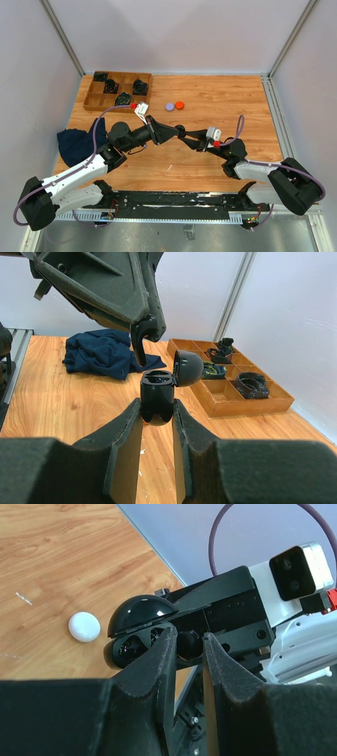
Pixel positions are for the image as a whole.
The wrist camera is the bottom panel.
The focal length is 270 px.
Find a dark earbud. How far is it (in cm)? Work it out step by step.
Position in the image: (189, 645)
Opposite edges: (189, 631), (189, 660)
Span in pixels = 660 - 631 = 29 px
Actual span ~ 1.6 cm
Depth = focal length * actual span / span in pixels = 270 * 1.6 / 29 = 14.9 cm
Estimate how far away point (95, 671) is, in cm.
40.9
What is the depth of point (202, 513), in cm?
72.6
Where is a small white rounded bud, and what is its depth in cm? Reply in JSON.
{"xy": [84, 625], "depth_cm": 41.3}
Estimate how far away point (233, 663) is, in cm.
9.7
